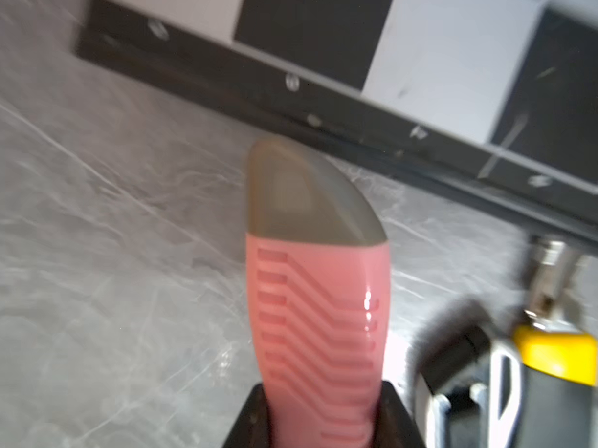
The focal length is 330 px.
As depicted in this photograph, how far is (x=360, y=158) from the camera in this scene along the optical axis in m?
0.09

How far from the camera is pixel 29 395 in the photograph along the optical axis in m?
0.15

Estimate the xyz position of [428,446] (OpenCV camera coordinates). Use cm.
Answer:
(5.2, 8.2, 12.8)

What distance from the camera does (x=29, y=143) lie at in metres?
0.13

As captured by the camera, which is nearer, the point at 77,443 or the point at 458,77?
the point at 458,77

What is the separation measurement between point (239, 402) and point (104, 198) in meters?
0.10

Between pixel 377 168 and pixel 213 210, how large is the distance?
0.228 ft

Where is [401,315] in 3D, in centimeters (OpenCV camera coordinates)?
(4.2, 3.5, 13.2)

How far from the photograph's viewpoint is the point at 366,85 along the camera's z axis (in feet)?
0.27

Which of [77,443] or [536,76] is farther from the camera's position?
[77,443]

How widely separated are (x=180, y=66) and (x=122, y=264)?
0.08m

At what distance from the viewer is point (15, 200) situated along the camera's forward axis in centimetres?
13.5

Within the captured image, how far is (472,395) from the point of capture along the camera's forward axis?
0.399 feet

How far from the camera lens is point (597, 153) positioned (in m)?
0.08

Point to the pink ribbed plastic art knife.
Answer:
(317, 312)

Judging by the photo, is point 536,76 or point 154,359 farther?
point 154,359

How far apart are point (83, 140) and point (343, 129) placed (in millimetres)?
101

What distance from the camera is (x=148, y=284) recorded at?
138mm
